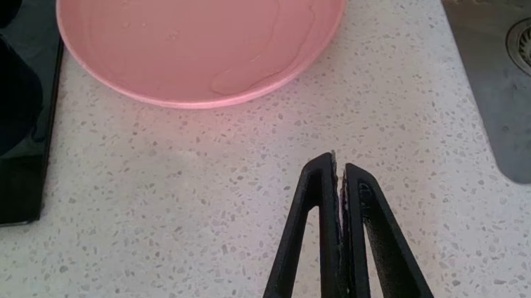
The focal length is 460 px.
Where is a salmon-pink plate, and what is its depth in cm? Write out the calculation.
Location: (200, 14)
Endpoints: (57, 20), (340, 20)
Apparent size = 340 − 57 = 283 px
Real size ≈ 19.6 cm
Distance = focal length × real size ÷ apparent size = 460 × 19.6 ÷ 283 = 31.9 cm
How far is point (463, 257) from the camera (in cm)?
27.6
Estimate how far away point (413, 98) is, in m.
0.33
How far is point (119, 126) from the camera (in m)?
0.31
